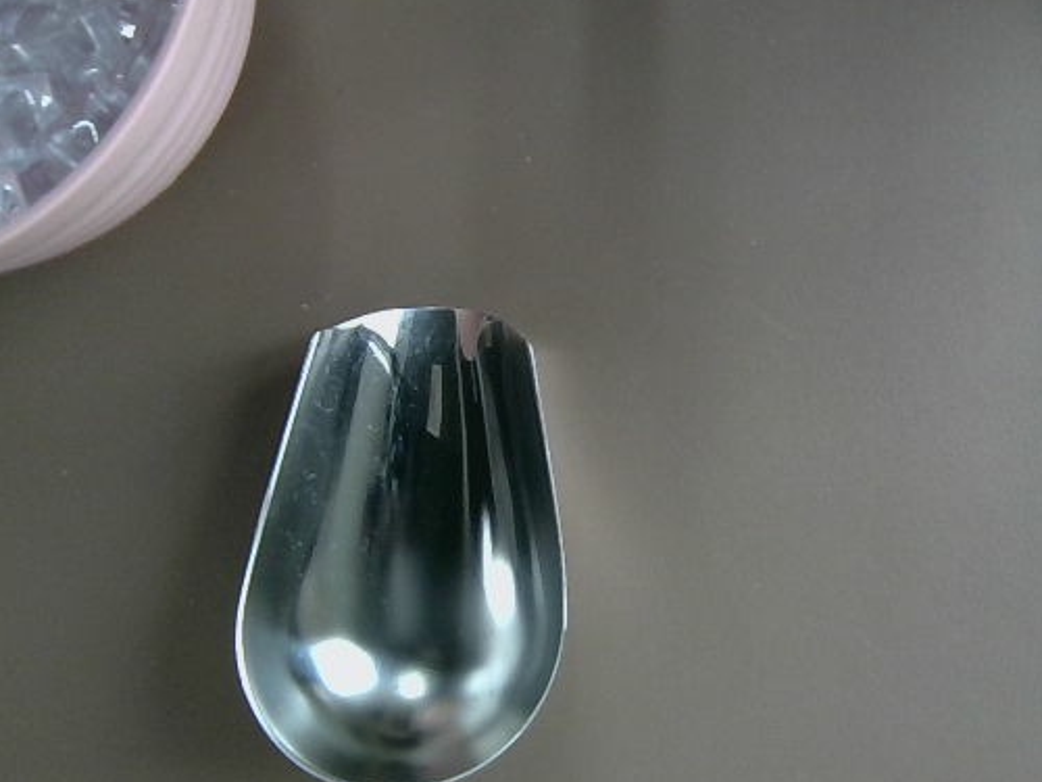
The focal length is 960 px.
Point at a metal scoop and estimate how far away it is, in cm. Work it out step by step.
Location: (403, 612)
Endpoints: (247, 577), (560, 650)
Apparent size = √((560 − 247)² + (650 − 577)²) = 321 px
Physical size ≈ 9.8 cm
Distance = focal length × physical size ÷ apparent size = 960 × 9.8 ÷ 321 = 29.3 cm
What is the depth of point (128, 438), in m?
0.329
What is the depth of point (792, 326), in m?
0.322
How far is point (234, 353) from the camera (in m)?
0.327
